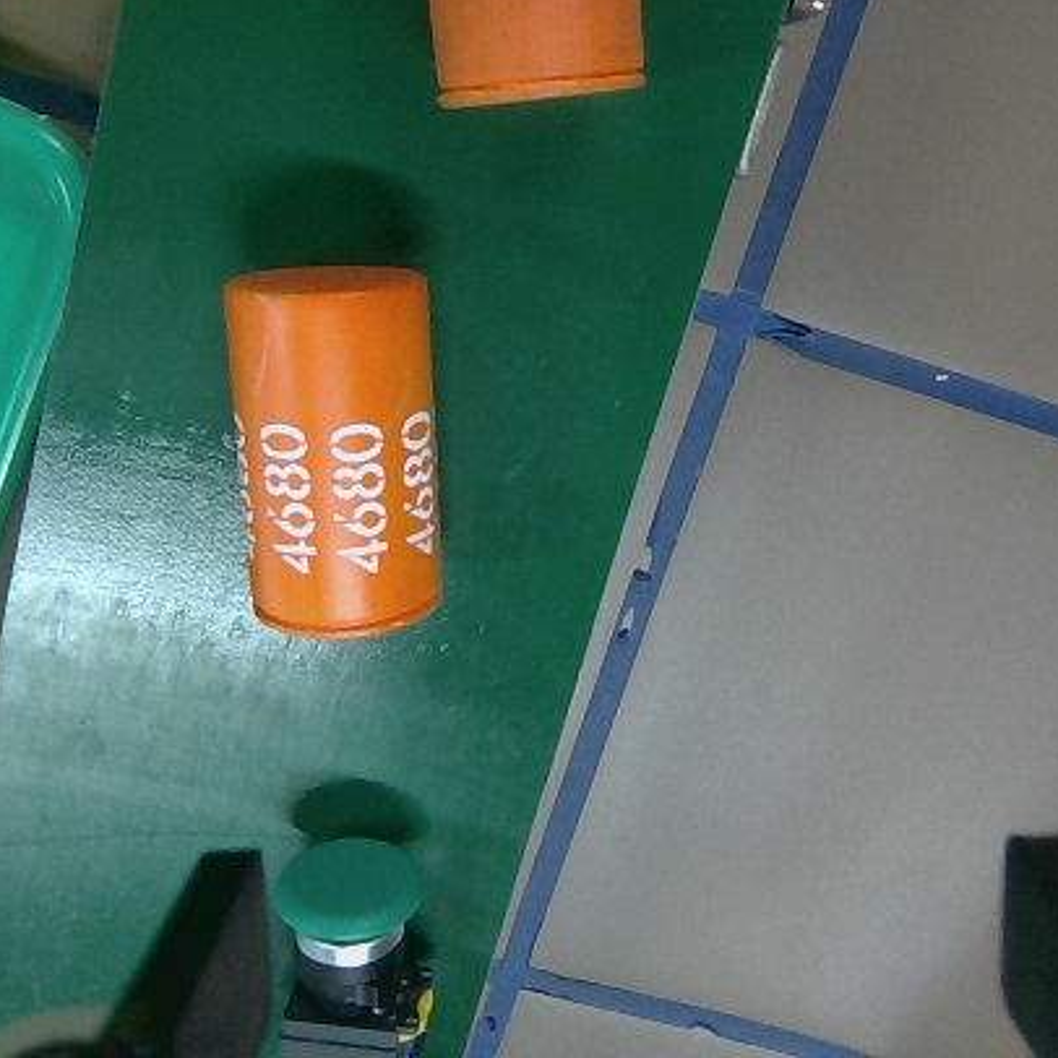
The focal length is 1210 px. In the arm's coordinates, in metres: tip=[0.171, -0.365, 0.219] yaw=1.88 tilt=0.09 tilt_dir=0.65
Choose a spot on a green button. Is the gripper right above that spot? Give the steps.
Green button: at (350, 889)
Spot straight below the gripper: (564, 538)
Error right in the image ≈ -0.057 m
Error up in the image ≈ -0.091 m
Image right, in the arm's axes = (cos(yaw), sin(yaw)) = (cos(1.88), sin(1.88)) = (-0.304, 0.953)
Image up, in the arm's axes = (-sin(yaw), cos(yaw)) = (-0.953, -0.304)
Move = error right × image right + error up × image up = -0.057 × (-0.304, 0.953) + (-0.091) × (-0.953, -0.304) = (0.104, -0.027) m
Goal = tip + move = (0.171, -0.365) + (0.104, -0.027) = (0.275, -0.392) m
Length of the move = √(0.104² + (-0.027)²) = 0.107 m
Lined up (within 0.02 m)? 0.107 ≥ 0.02, so no
